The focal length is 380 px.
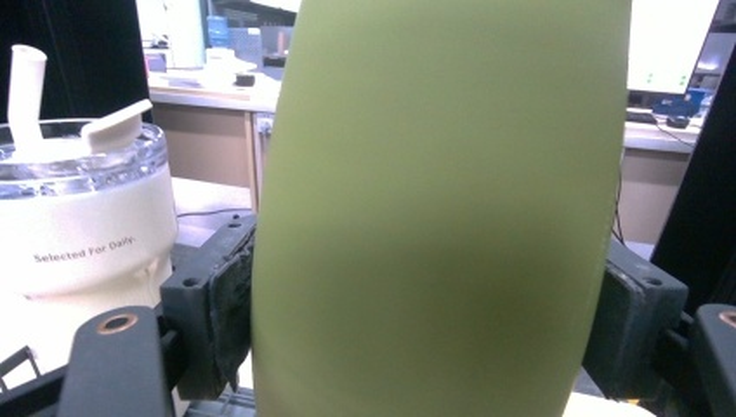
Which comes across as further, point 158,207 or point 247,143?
point 247,143

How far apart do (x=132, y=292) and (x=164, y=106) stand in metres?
1.654

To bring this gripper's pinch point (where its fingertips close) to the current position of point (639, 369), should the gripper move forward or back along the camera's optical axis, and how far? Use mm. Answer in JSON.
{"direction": "back", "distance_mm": 41}

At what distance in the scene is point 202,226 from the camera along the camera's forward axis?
201.6 cm

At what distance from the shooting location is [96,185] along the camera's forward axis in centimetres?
17.9

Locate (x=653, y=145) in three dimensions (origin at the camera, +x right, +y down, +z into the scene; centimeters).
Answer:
(94.1, -20.8, 123.2)

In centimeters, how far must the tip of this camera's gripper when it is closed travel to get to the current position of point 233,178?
169.7

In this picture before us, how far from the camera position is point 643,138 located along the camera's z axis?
123.1 cm

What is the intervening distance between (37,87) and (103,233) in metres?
0.091

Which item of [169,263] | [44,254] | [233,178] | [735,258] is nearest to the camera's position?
[44,254]

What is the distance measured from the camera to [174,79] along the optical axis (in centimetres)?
169.4

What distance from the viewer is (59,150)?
17.6 cm

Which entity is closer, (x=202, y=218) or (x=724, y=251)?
(x=724, y=251)

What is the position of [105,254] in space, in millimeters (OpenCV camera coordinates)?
(-133, 23, 189)

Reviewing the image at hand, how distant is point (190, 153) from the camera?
5.517 ft

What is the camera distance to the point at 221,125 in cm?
159.0

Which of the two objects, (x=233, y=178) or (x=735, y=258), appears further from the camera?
(x=233, y=178)

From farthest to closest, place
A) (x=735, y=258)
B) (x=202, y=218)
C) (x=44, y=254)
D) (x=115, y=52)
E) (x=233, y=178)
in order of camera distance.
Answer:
(x=202, y=218)
(x=233, y=178)
(x=115, y=52)
(x=735, y=258)
(x=44, y=254)

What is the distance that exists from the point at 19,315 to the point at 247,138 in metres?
1.455

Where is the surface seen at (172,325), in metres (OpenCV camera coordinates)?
(-0.036, 0.022, 0.070)

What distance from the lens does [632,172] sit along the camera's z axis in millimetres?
1301

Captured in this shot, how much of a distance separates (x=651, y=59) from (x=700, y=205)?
28.40 inches

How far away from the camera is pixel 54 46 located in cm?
117.2

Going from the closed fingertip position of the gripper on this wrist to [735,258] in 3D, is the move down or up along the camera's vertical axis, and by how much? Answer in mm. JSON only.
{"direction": "down", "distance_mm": 128}

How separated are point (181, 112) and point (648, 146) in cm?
177.4

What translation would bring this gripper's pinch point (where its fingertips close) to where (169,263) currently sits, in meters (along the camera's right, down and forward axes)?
(-0.134, 0.028, 0.126)

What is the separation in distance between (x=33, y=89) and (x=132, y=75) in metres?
1.236
